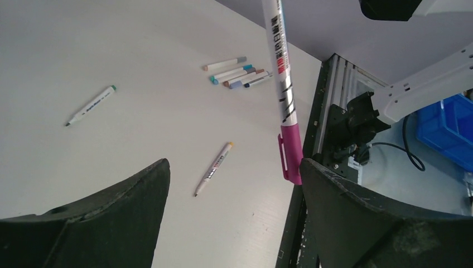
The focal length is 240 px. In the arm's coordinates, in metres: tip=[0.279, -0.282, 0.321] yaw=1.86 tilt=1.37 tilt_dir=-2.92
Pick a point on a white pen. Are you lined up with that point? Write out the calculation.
White pen: pixel (110, 89)
Spot straight below the gripper: (177, 223)
Gap right in the image ≈ -0.156 m
Gap up in the image ≈ 0.239 m
Image right, in the arm's axes = (cos(yaw), sin(yaw)) = (cos(1.86), sin(1.86)) = (-0.285, 0.958)
Image up, in the arm's axes = (-sin(yaw), cos(yaw)) = (-0.958, -0.285)
Move = gap right × image right + gap up × image up = -0.156 × (-0.285, 0.958) + 0.239 × (-0.958, -0.285) = (-0.185, -0.218) m
Goal = tip + move = (0.279, -0.282) + (-0.185, -0.218) = (0.094, -0.500) m
Distance to move = √((-0.185)² + (-0.218)²) = 0.286 m
Lined up (within 0.02 m)? 0.286 ≥ 0.02, so no
